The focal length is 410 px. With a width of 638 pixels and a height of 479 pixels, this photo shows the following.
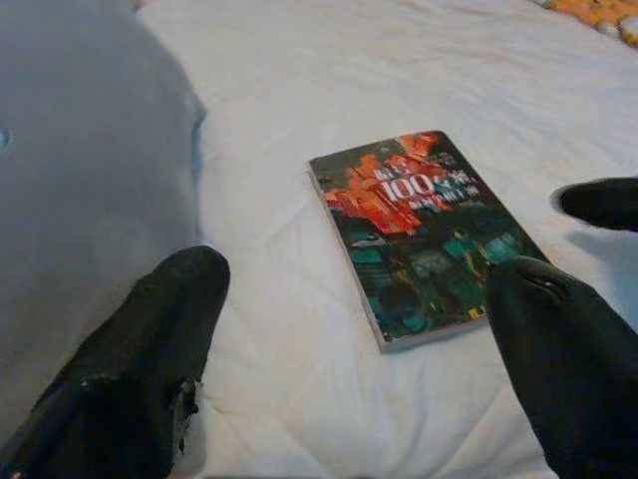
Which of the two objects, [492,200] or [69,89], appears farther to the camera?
[492,200]

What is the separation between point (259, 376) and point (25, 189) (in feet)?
0.58

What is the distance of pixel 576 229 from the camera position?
0.37 m

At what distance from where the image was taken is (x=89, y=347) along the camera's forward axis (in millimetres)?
64

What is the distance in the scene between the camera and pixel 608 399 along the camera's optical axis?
6.2 centimetres

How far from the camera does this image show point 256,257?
0.34 m

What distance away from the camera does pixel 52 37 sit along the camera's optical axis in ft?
0.79

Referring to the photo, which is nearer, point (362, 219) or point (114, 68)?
point (114, 68)

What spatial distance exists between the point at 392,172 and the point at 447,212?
0.07 meters

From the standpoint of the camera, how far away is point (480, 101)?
52.2 centimetres

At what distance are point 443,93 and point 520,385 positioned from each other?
52.1 centimetres

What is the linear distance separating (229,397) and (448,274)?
18.2cm

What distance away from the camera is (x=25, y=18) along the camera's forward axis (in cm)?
23.5

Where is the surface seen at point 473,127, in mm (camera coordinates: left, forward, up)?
(-176, 479, 135)

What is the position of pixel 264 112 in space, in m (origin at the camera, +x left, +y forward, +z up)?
(0.072, 0.501, 0.159)

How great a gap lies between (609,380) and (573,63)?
68.5 centimetres

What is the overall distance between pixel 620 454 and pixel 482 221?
1.001 feet

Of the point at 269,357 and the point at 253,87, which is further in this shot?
the point at 253,87

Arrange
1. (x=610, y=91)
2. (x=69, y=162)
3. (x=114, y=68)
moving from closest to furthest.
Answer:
(x=69, y=162)
(x=114, y=68)
(x=610, y=91)

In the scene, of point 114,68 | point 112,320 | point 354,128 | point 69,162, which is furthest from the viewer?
point 354,128

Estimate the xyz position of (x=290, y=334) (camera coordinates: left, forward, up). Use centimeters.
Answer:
(2.4, 29.5, -6.7)

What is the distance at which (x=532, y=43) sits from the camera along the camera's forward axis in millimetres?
645

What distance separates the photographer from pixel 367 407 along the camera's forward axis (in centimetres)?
27.5
